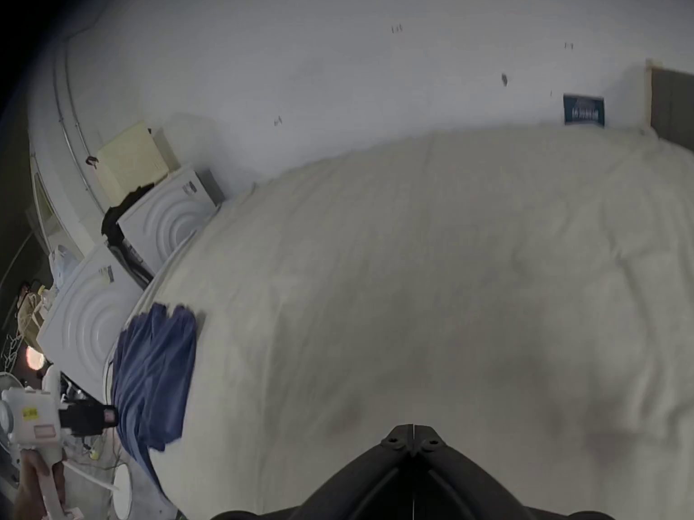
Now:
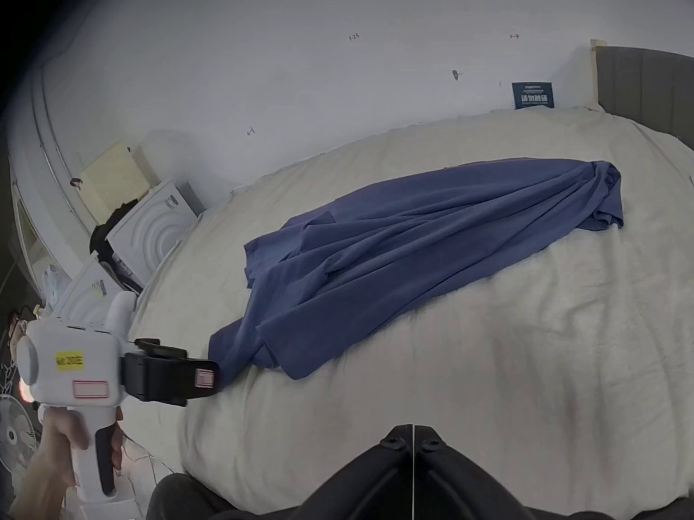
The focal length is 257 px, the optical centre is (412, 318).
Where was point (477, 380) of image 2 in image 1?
[574, 495]
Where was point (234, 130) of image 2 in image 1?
[260, 118]
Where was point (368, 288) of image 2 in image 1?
moved
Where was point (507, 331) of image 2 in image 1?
[610, 432]
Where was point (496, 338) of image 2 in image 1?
[598, 441]
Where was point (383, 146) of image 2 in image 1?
[426, 149]
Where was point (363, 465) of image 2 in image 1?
on the gripper
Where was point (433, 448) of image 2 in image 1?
on the gripper
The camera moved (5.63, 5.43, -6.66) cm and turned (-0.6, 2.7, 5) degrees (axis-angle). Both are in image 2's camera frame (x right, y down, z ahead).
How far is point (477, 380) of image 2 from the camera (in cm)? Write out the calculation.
Same point in image 1: (574, 495)
Lens distortion: too large to triangulate
Estimated depth ≈ 18.8 cm
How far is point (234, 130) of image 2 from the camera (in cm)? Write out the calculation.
Same point in image 1: (260, 118)
Lens distortion: too large to triangulate
Estimated depth ≈ 85.2 cm
